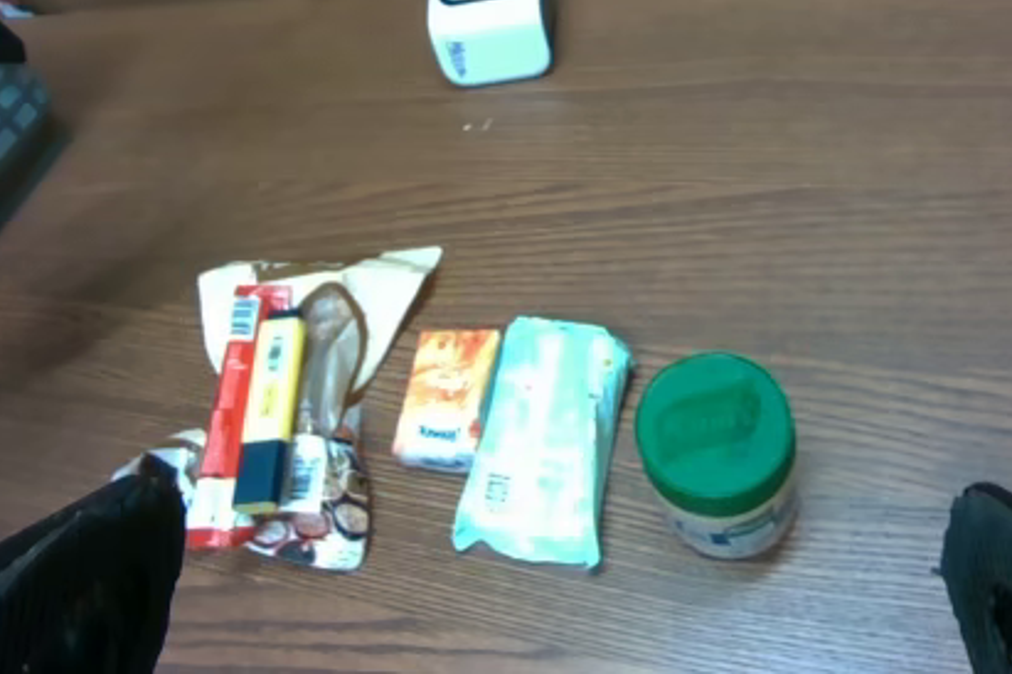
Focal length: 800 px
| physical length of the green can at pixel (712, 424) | 9.0 centimeters |
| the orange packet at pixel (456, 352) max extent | 7.9 centimeters |
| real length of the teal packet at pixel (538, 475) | 12.2 centimeters |
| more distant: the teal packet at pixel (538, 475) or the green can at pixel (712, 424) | the teal packet |
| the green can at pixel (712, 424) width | 6.1 centimeters |
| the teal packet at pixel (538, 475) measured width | 6.6 centimeters |
